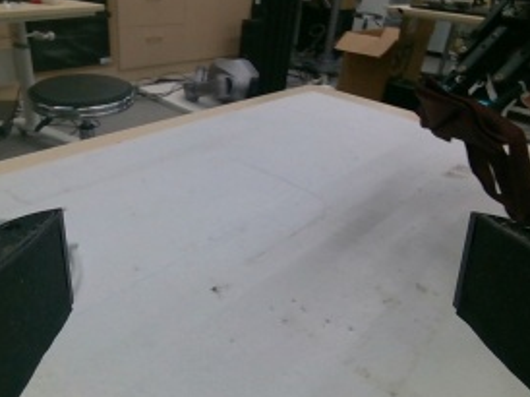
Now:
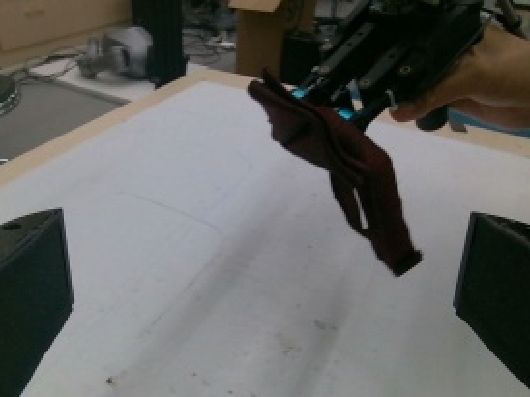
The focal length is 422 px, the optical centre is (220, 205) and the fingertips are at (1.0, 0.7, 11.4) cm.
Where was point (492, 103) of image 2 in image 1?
out of view
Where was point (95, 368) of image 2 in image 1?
[202, 278]
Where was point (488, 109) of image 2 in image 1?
out of view
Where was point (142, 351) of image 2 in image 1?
[245, 274]
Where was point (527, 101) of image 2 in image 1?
out of view
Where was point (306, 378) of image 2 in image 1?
[404, 326]
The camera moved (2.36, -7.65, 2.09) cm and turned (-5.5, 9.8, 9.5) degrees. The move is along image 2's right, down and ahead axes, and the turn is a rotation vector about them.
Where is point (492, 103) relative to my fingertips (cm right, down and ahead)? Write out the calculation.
Match in image 1: out of view, so can't triangulate
Depth by eye ~ 27.0 cm
Right of the camera ~ 17.6 cm
Down from the camera ~ -6.6 cm
From the fingertips = (right, down, depth) - fingertips = (17.6, -6.6, 27.0) - (1.0, 0.7, 11.4) = (16.6, -7.3, 15.6) cm
Would the fingertips close on that exact spot? no
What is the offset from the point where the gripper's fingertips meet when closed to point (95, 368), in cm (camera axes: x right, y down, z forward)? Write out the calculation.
Match in image 1: (202, 278)
Lens distortion: small
With the camera's turn undone = (202, 278) rotated by (5.5, -9.8, -9.5) degrees = (139, 246)
Parallax in y = 246 - 368 = -122 px
Pixels from centre = 246 - 205 = 41 px
Depth = (focal length * move down - pixels from centre * move ahead) / parallax = (422 * (-7.65) - 41 * 2.09) / (-122) = (-3228.3 - 85.69) / (-122) = -3313.99 / (-122) = 27.2 cm
Right of the camera = (x - centre x) * depth / focal length = (95 - 220) * 27.2 / 422 = -8.1 cm
Down from the camera = (y - centre y) * depth / focal length = (368 - 205) * 27.2 / 422 = 10.5 cm
From the fingertips = (right, down, depth) - fingertips = (-8.1, 10.5, 27.2) - (1.0, 0.7, 11.4) = (-9.1, 9.8, 15.8) cm
Would the fingertips close on that exact spot? no
